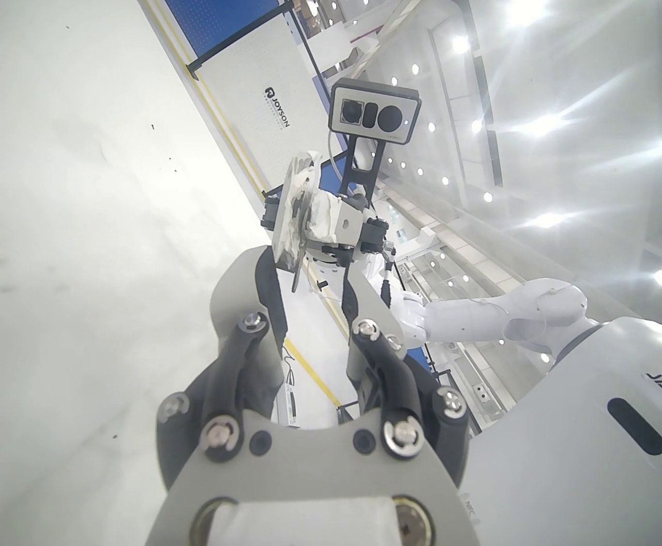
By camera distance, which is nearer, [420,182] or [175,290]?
[175,290]

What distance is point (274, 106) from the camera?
252.6cm

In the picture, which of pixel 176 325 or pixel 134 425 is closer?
pixel 134 425

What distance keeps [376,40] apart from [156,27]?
4781 mm

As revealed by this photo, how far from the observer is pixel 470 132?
4.710m

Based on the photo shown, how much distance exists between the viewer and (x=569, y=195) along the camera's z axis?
139.31 inches

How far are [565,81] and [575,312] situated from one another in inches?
172.24

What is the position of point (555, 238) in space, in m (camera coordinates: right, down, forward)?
(4.098, -0.598, 4.113)

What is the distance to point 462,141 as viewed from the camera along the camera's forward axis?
5.026 m

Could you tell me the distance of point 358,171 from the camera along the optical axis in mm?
241

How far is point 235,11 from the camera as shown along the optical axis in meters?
2.188

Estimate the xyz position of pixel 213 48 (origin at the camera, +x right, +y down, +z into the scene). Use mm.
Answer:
(-1072, -2214, 2307)

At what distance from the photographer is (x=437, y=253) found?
6.765 m

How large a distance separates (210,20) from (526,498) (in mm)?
3615

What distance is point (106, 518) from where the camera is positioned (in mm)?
126

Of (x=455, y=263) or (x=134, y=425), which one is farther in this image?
(x=455, y=263)

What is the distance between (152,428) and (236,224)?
0.376 metres

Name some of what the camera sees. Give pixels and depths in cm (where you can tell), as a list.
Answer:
- lock [292, 207]: 11.1 cm
- thin dark strip [296, 274]
